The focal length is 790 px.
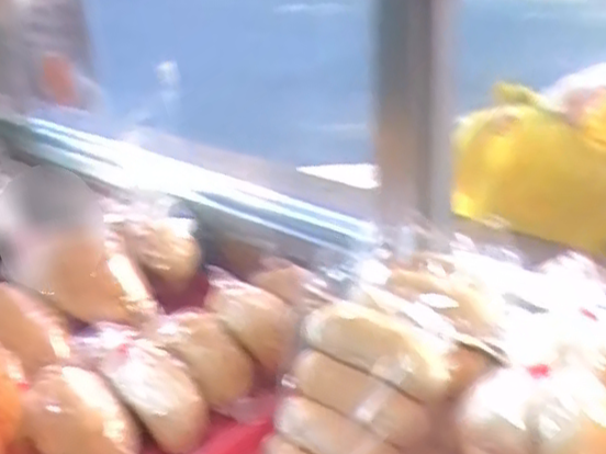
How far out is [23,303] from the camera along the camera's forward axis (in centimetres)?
77.5

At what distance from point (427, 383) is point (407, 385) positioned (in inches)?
0.58

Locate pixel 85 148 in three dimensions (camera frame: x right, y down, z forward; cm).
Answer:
(-31.9, -11.5, 114.5)

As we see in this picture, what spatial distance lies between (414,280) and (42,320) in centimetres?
38.0

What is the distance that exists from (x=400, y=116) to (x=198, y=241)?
1.053ft

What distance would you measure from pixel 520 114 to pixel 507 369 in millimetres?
448

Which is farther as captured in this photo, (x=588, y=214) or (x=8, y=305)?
(x=588, y=214)

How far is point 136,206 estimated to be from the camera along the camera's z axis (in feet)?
2.934

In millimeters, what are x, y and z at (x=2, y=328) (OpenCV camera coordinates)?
(-297, 101, 772)

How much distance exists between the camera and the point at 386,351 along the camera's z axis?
0.608 metres

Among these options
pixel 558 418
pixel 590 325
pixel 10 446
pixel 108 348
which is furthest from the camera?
pixel 108 348

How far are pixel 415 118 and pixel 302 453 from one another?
0.987 ft

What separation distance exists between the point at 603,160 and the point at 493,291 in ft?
1.053

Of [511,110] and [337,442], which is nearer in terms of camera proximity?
[337,442]

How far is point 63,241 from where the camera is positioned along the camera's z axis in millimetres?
874

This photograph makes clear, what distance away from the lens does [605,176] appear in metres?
0.908

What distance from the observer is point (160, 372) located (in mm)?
689

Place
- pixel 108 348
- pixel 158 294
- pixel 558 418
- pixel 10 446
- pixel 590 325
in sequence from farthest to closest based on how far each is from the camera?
1. pixel 158 294
2. pixel 108 348
3. pixel 10 446
4. pixel 590 325
5. pixel 558 418

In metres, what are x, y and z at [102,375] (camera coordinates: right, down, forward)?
(-0.182, 0.135, 0.710)

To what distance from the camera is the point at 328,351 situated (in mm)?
627

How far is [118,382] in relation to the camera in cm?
69.6

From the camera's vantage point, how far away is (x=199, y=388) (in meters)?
0.721
